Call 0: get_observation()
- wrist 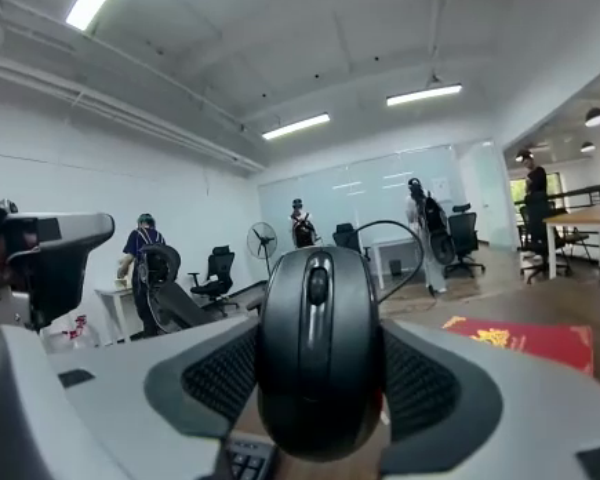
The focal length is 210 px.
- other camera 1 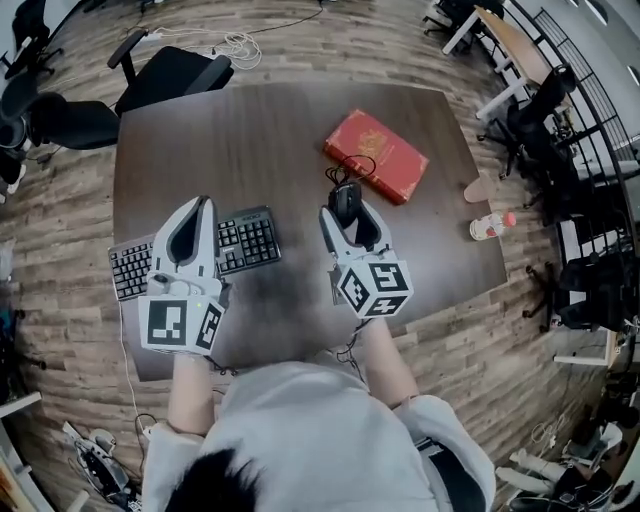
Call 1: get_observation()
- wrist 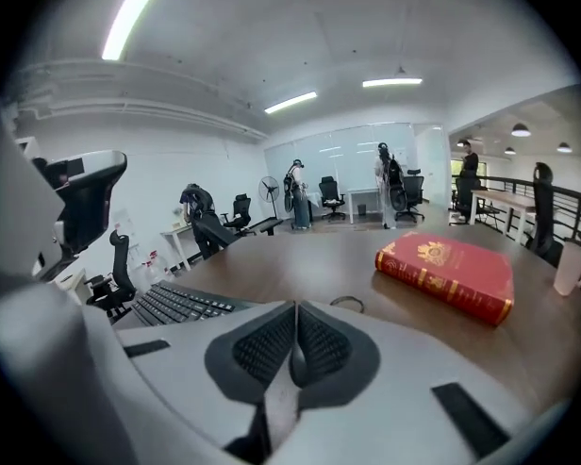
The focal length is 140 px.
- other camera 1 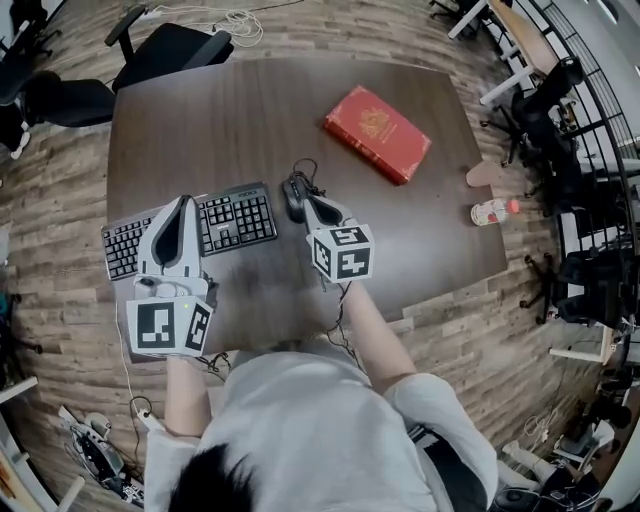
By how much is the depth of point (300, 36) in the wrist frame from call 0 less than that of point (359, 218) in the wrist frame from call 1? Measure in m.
1.17 m.

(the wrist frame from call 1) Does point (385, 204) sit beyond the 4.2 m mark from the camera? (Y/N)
N.

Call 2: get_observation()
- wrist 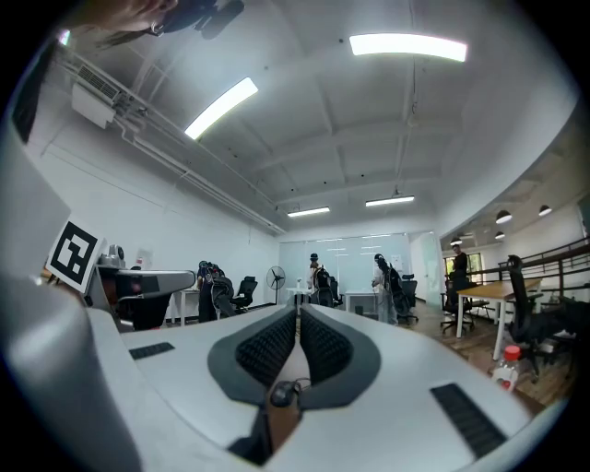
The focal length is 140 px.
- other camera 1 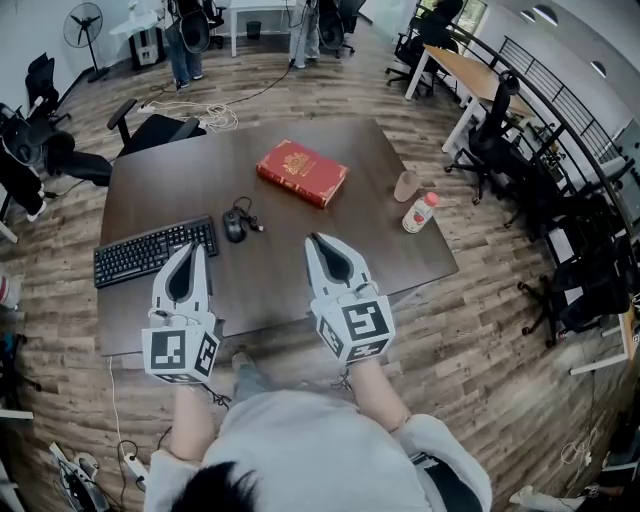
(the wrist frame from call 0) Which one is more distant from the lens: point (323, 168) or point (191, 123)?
Point (323, 168).

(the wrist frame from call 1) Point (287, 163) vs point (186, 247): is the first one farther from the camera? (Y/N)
Y.

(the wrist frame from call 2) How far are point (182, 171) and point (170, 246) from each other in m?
~1.41 m.

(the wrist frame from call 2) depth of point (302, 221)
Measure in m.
~5.10 m.

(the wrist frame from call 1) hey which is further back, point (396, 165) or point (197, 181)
Point (197, 181).

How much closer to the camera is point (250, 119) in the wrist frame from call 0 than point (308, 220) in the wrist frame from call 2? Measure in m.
1.35 m.

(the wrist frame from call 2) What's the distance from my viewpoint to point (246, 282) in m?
~3.55 m.

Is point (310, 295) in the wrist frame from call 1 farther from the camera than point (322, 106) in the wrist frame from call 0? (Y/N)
N.

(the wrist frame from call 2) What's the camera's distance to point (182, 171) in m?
~1.94 m.

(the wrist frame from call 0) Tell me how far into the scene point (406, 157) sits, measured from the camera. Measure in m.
~3.48 m.

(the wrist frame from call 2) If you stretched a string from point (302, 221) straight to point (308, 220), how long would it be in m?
~0.22 m.

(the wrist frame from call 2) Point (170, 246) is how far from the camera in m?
~2.10 m.

